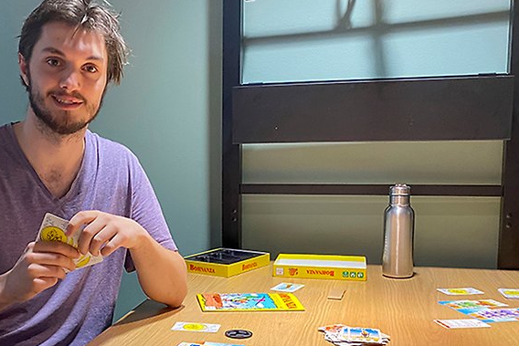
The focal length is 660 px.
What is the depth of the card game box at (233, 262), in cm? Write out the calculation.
Edge pixels: (185, 262), (270, 262)
Physical span ≈ 23.6 cm
Span in pixels = 270 - 185 = 85 px
Depth = focal length * physical span / span in pixels = 660 * 23.6 / 85 = 183.2 cm
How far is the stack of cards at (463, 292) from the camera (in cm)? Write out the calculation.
Edge pixels: (438, 292), (482, 291)
Physical span ≈ 10.2 cm
Span in pixels = sqrt((482 - 438)^2 + (292 - 291)^2) = 44 px
Depth = focal length * physical span / span in pixels = 660 * 10.2 / 44 = 153.0 cm
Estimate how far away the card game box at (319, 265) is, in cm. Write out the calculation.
Edge pixels: (272, 265), (366, 268)
Physical span ≈ 24.8 cm
Span in pixels = sqrt((366 - 272)^2 + (268 - 265)^2) = 94 px
Depth = focal length * physical span / span in pixels = 660 * 24.8 / 94 = 174.1 cm
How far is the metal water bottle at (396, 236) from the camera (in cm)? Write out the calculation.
Edge pixels: (399, 183), (398, 278)
Physical span ≈ 24.5 cm
Span in pixels = sqrt((399 - 398)^2 + (278 - 183)^2) = 95 px
Depth = focal length * physical span / span in pixels = 660 * 24.5 / 95 = 170.2 cm
